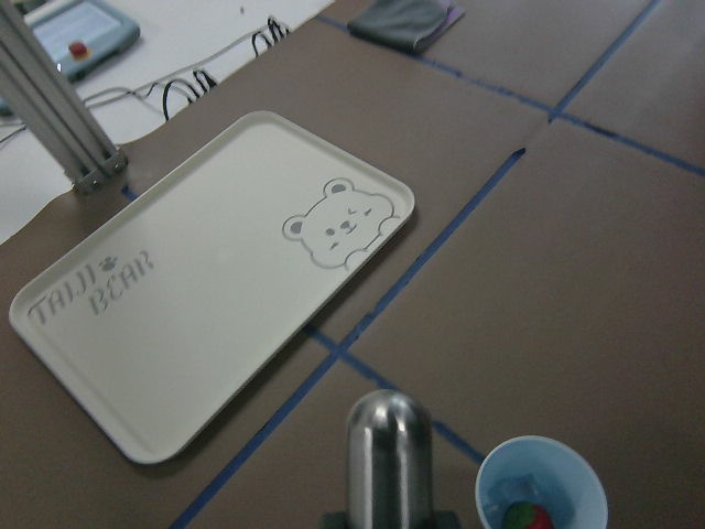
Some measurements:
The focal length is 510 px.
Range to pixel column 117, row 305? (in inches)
20.7 in, roughly.
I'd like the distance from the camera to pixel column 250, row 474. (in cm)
I'd estimate 42.4 cm.
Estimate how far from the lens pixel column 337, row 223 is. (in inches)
It's roughly 21.7 in from the lens.
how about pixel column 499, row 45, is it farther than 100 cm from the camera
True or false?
false
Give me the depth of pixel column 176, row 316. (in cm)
Its depth is about 51.1 cm.
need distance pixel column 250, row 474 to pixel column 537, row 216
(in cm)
Around 36.9 cm.
